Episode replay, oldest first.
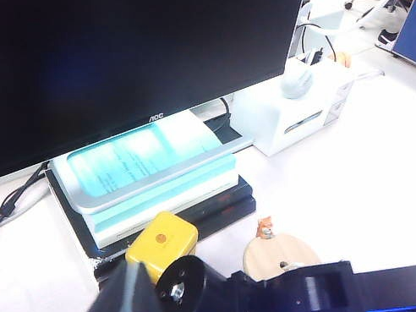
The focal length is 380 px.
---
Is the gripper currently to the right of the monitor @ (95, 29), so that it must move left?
Yes

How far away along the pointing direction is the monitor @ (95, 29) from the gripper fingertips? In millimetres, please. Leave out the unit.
353

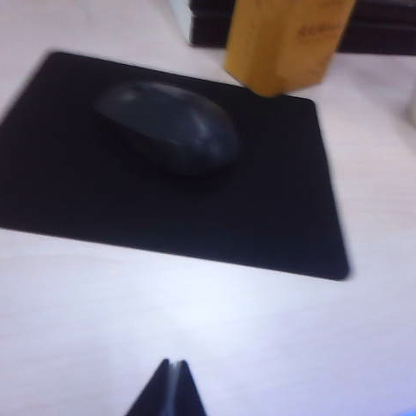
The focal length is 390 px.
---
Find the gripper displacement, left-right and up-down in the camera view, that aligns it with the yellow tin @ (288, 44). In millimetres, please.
right by 64, up by 43

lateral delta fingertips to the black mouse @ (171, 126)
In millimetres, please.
left by 16

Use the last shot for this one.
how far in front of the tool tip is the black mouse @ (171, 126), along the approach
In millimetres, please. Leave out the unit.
160

